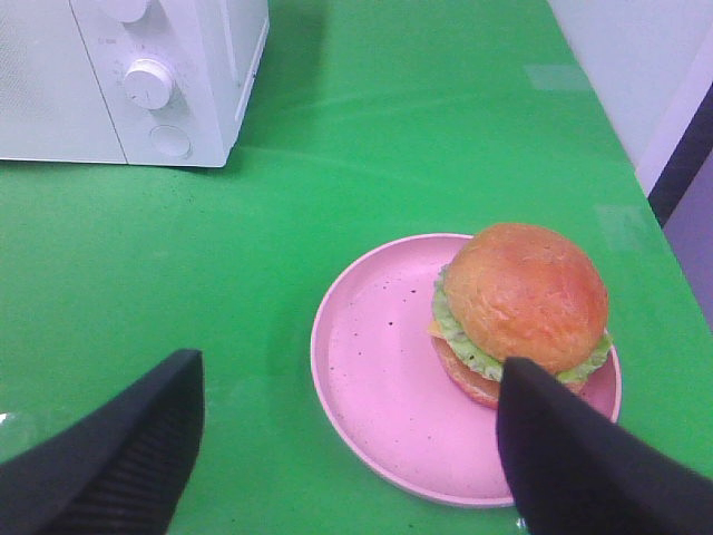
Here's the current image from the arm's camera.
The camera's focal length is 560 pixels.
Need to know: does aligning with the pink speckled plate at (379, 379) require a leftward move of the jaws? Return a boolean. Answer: false
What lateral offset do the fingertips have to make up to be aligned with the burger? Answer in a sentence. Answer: With respect to the gripper tips, the lateral displacement of the burger is 10.0 cm right.
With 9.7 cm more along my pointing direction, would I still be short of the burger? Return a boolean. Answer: true
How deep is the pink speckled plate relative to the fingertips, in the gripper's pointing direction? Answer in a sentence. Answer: To be level with the pink speckled plate, the gripper must still advance 23.7 cm.
